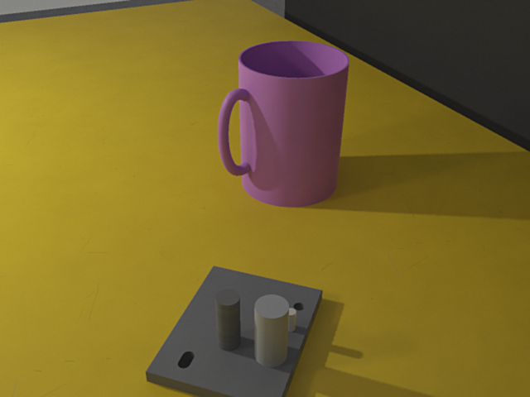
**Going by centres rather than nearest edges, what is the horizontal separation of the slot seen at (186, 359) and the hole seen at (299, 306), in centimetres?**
9 cm.

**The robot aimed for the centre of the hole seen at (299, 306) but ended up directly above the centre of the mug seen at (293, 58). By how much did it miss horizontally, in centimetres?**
19 cm.

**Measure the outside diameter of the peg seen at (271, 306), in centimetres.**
2 cm.

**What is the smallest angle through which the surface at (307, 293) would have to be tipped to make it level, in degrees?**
0 deg.

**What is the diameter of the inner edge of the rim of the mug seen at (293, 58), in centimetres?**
9 cm.

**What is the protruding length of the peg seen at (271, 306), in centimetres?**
4 cm.

